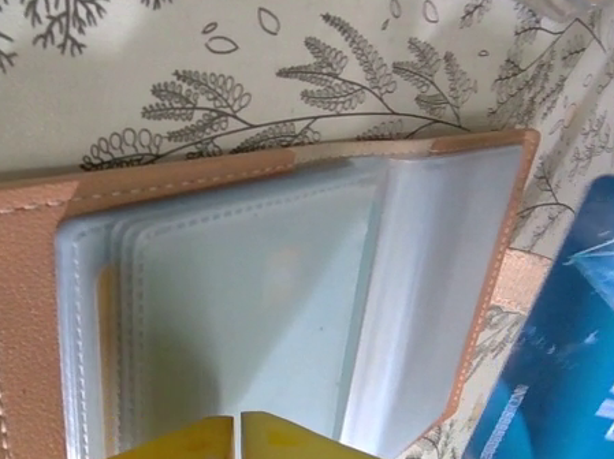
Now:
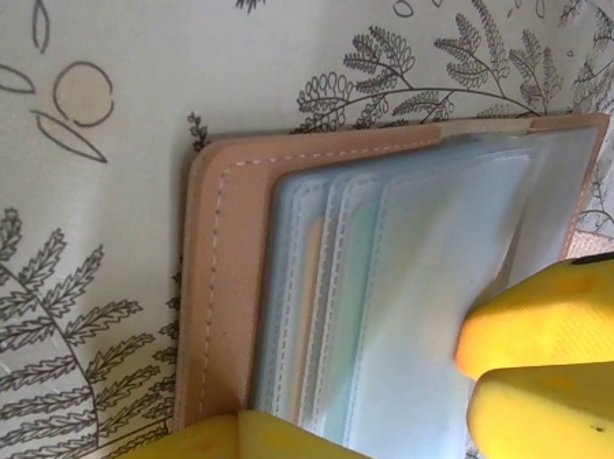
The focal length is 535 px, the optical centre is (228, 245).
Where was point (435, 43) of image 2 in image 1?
[278, 73]
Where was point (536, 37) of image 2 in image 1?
[430, 44]
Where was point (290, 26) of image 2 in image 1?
[51, 91]
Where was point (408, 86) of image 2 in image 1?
[246, 125]
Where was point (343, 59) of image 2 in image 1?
[142, 112]
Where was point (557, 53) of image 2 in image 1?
[463, 56]
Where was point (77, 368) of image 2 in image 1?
out of view
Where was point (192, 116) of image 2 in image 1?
out of view
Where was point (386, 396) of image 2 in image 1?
hidden
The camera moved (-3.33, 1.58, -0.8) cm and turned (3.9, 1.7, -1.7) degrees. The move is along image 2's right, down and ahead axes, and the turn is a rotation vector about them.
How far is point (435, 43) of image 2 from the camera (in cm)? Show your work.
In image 1: (278, 73)
Lens distortion: small
Without the rotation = (278, 73) rotated by (-3.9, -1.7, 1.7) degrees = (266, 114)
Shift in x = 266 - 435 = -169 px
Pixels from centre = 266 - 228 = 38 px
Depth = (focal length * move right - pixels from centre * move ahead) / shift = (535 * (-3.33) - 38 * (-0.8)) / (-169) = (-1781.55 - (-30.4)) / (-169) = -1751.15 / (-169) = 10.4 cm
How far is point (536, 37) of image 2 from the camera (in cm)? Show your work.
In image 1: (430, 44)
Lens distortion: small
Without the rotation = (430, 44) rotated by (-3.9, -1.7, 1.7) degrees = (413, 92)
Shift in x = 413 - 536 = -123 px
Pixels from centre = 413 - 228 = 185 px
Depth = (focal length * move right - pixels from centre * move ahead) / shift = (535 * (-3.33) - 185 * (-0.8)) / (-123) = (-1781.55 - (-148)) / (-123) = -1633.55 / (-123) = 13.3 cm
